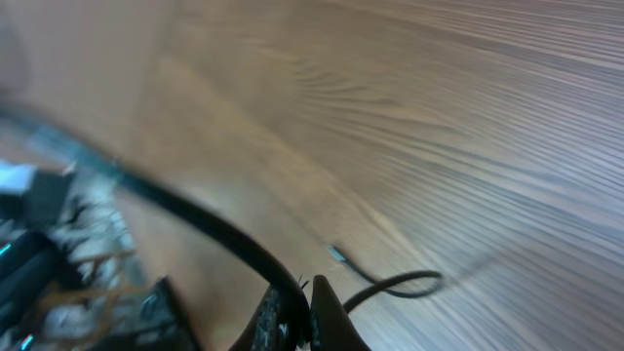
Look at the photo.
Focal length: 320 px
Seen from the camera, pixel (93, 268) lies at a depth of 2.086m.
The difference in camera distance, pixel (270, 40) minus pixel (568, 201), is 0.274m.
Relative to the camera, pixel (561, 222) sits at a depth of 0.262m.
In this photo, of pixel (416, 42) and pixel (526, 331), the more distant one is pixel (416, 42).
